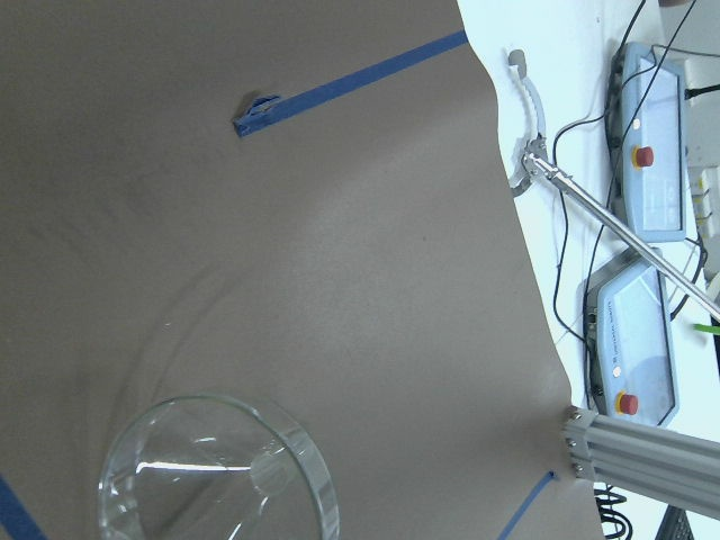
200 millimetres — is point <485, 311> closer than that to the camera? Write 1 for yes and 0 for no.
0
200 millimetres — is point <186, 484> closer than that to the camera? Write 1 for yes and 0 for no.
0
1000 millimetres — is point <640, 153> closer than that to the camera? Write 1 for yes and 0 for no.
1
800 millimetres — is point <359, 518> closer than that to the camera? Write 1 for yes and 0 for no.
1
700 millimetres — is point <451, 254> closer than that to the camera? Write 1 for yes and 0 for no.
1
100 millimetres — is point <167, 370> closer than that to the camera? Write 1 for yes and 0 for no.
0
